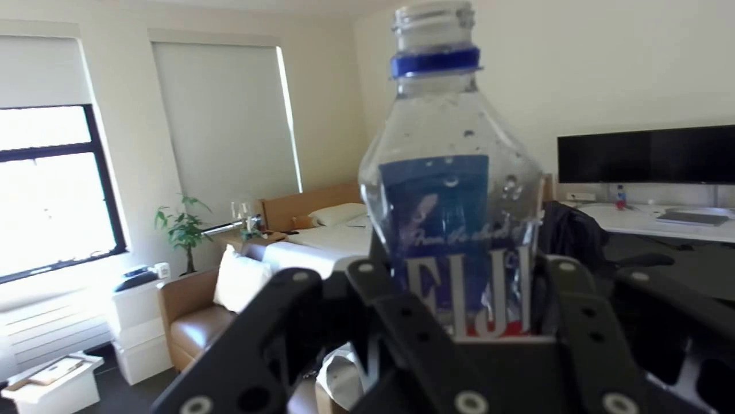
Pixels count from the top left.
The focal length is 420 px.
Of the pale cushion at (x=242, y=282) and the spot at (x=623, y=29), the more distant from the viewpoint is the spot at (x=623, y=29).
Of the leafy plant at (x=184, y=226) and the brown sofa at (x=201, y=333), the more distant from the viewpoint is the leafy plant.
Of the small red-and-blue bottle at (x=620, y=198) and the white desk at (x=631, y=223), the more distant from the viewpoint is the small red-and-blue bottle.
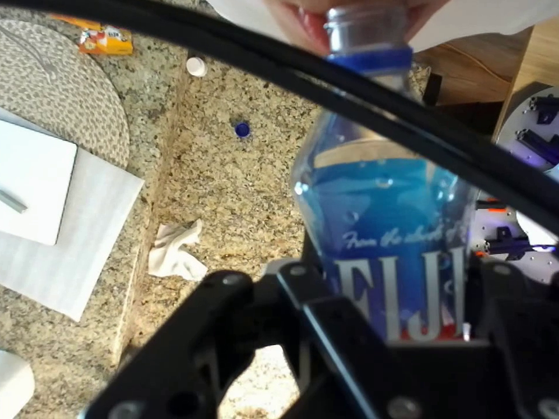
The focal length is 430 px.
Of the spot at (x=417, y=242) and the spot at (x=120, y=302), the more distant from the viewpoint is the spot at (x=120, y=302).
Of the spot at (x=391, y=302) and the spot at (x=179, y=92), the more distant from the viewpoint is the spot at (x=179, y=92).
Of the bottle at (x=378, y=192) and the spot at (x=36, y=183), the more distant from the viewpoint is the spot at (x=36, y=183).
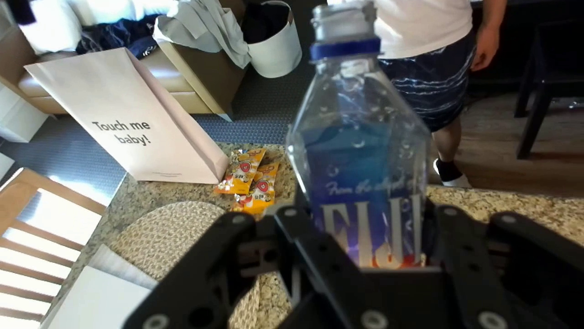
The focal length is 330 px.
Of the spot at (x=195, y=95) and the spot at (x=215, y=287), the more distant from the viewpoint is the spot at (x=195, y=95).
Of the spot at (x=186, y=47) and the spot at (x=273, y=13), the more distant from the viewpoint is the spot at (x=273, y=13).
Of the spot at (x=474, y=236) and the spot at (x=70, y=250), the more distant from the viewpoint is the spot at (x=70, y=250).
